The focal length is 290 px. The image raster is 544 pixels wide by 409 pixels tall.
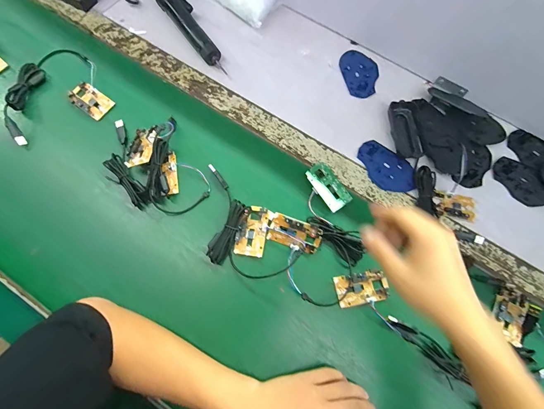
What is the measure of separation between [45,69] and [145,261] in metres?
0.426

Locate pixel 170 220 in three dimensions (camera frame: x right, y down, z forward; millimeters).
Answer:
(-163, 26, 459)

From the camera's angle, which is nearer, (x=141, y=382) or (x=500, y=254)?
(x=141, y=382)

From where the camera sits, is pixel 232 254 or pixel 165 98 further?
pixel 165 98

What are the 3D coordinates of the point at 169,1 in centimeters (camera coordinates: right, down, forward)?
(-20.2, -39.8, 56.1)

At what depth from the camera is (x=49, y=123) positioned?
0.507 metres

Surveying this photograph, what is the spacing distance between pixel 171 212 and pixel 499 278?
51.6cm

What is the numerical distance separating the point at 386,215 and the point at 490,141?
370 millimetres

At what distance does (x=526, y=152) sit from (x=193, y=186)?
0.602 meters

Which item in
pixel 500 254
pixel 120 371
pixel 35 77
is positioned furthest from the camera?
pixel 35 77

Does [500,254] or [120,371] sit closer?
[120,371]

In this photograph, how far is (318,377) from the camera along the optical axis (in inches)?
14.54

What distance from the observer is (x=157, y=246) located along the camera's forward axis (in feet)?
1.482

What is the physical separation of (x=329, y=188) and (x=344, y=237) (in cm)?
8.3

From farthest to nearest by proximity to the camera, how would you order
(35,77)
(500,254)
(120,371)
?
(35,77)
(500,254)
(120,371)

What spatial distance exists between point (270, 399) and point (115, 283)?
0.282m

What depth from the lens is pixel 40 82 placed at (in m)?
0.526

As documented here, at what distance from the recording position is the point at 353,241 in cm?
43.3

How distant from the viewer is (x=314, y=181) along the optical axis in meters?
0.458

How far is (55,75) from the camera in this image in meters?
0.537

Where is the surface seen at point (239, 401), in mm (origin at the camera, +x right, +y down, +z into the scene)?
(-39, 238, 345)

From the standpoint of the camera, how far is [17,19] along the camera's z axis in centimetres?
56.3

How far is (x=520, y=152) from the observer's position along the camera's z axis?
524 mm
